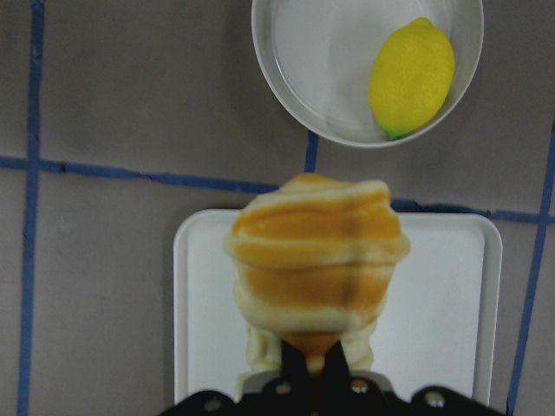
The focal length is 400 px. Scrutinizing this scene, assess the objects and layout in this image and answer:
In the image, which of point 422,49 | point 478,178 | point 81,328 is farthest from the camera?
point 478,178

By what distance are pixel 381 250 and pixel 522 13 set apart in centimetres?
35.2

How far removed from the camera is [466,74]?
0.34m

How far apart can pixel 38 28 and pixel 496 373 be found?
1.752 feet

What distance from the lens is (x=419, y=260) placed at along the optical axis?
0.39 m

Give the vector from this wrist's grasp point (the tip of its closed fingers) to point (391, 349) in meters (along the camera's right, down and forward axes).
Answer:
(0.096, 0.082, 0.233)

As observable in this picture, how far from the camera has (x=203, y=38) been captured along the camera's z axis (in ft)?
1.13

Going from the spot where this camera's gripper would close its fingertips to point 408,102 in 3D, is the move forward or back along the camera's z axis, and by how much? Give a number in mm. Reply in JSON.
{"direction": "forward", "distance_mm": 153}

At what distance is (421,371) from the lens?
398 millimetres

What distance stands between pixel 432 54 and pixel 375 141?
0.09 meters

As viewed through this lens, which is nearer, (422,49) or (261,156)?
(422,49)

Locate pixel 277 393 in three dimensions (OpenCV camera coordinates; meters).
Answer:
(-0.001, 0.052, 0.110)

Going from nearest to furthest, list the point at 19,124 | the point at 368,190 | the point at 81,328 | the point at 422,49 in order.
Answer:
the point at 368,190
the point at 422,49
the point at 19,124
the point at 81,328

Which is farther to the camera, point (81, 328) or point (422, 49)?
point (81, 328)

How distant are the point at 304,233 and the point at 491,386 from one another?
0.38m

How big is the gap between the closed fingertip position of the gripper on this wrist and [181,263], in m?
0.22

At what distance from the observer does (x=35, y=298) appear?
1.155 feet

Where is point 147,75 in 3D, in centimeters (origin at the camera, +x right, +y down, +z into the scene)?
(-11.5, -11.1, 34.2)

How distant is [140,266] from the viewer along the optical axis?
35.9 cm

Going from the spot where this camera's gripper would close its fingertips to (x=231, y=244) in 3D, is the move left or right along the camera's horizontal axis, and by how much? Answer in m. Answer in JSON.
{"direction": "left", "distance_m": 0.030}

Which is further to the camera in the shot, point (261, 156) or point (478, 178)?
point (478, 178)

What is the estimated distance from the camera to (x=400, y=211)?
38.0 cm

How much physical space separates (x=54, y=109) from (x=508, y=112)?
1.342ft

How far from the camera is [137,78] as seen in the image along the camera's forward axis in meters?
0.34

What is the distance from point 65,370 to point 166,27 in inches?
12.49

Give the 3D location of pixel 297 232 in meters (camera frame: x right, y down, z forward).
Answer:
(0.005, 0.010, 0.143)

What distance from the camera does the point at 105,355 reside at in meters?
0.36
